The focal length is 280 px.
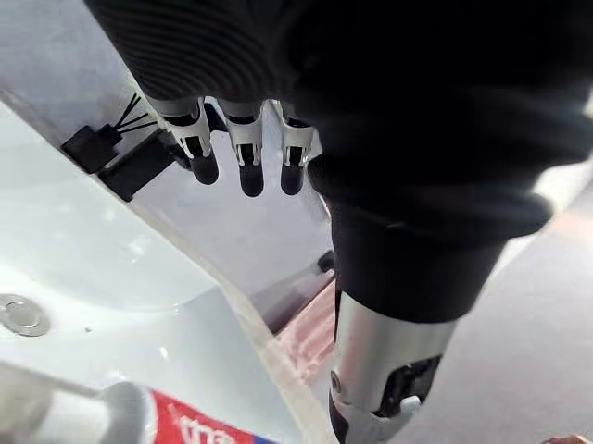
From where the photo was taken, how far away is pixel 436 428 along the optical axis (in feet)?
2.81

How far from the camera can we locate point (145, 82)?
0.282ft

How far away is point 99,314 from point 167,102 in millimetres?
340

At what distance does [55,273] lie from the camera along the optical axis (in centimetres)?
29.7

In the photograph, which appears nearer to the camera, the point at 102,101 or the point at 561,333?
the point at 102,101

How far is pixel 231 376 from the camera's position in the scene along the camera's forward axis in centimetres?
36.2

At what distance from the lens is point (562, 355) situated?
0.80 m

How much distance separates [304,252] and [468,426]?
2.349ft

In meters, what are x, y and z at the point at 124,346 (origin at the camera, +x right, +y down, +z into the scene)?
(-0.219, 0.138, 0.337)

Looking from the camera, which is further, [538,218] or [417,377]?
[417,377]

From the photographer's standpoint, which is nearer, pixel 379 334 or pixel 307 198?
pixel 379 334

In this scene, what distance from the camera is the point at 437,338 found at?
69mm

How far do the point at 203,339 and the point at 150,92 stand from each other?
1.241 feet

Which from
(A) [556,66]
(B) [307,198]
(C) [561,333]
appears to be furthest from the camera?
(C) [561,333]

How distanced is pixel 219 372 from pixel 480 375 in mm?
852

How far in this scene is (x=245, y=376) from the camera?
361 millimetres

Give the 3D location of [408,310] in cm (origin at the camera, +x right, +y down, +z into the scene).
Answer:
(2.2, 1.7, 6.0)

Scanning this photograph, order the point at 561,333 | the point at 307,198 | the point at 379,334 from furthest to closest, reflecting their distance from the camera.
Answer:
the point at 561,333 > the point at 307,198 > the point at 379,334

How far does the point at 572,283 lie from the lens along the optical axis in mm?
878

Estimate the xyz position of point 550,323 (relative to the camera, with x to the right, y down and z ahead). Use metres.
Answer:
(0.737, 0.277, 0.846)

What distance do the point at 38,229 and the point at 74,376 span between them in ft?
0.48

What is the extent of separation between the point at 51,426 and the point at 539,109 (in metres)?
0.16

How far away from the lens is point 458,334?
939mm
